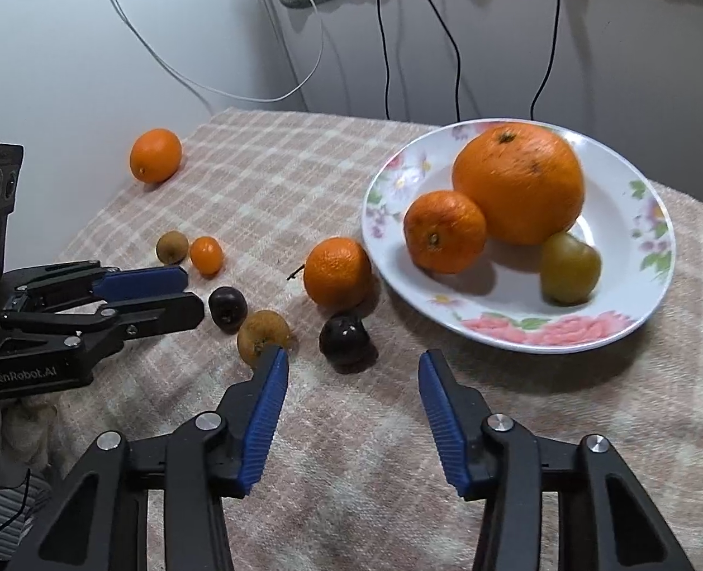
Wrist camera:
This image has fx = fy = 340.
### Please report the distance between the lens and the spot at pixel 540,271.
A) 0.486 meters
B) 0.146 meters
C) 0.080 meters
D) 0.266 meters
B

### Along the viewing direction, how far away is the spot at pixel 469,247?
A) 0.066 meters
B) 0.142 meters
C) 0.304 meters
B

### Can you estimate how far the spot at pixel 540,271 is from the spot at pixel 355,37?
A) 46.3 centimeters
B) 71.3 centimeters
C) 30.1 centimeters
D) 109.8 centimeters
A

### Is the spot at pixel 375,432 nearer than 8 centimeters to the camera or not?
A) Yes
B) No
B

